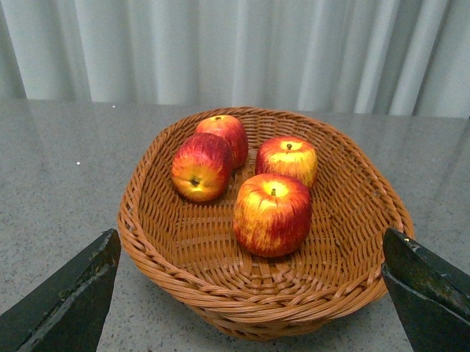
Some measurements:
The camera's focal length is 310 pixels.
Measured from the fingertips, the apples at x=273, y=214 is 15 centimetres away.
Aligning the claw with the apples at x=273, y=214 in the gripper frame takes 3 centimetres right and 9 centimetres down.
